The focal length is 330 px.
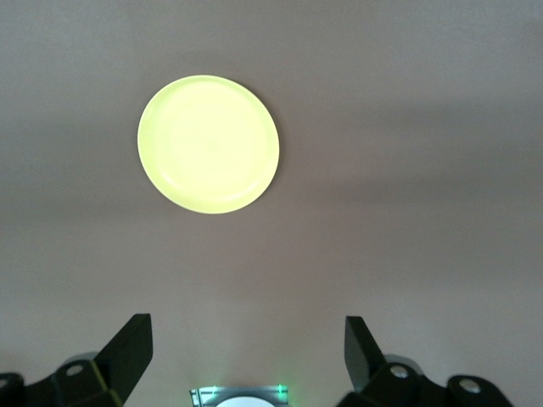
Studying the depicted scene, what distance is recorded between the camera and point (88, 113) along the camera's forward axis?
0.428 meters

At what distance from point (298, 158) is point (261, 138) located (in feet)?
0.191

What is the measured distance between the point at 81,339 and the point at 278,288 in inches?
14.90

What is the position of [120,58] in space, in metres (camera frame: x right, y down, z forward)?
(-0.188, -0.180, 0.401)

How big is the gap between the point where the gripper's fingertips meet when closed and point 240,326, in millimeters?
450

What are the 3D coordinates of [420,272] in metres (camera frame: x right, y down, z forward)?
(0.241, 0.112, 0.537)

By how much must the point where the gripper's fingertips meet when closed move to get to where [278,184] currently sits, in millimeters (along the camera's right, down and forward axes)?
(18, -89, 308)

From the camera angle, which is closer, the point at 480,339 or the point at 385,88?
the point at 385,88

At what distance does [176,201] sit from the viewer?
46.8 cm

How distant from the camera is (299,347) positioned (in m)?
0.607

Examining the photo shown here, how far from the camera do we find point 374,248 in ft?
1.693

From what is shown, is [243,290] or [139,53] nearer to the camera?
[139,53]

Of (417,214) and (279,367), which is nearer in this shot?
(417,214)

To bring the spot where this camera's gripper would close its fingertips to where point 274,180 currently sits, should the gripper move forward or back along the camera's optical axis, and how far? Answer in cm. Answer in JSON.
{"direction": "forward", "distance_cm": 30.5}

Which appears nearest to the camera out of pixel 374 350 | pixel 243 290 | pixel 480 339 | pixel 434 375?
pixel 374 350

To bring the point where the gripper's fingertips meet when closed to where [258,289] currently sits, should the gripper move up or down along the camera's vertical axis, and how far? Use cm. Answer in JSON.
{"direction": "down", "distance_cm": 8.2}

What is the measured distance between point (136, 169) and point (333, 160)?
0.910 feet

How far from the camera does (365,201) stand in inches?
19.00

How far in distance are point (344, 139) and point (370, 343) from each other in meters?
0.357

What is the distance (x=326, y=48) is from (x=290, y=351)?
1.679ft

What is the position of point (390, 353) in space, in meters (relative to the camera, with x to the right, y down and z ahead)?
(0.220, 0.280, 0.614)

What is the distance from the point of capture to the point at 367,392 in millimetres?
94

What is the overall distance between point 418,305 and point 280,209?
305mm

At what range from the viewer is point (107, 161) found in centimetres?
45.5

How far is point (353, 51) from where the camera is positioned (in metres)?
0.398

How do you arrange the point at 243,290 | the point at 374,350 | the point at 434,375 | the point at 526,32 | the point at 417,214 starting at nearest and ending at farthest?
1. the point at 374,350
2. the point at 526,32
3. the point at 417,214
4. the point at 243,290
5. the point at 434,375

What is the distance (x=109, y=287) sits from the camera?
54.6 centimetres
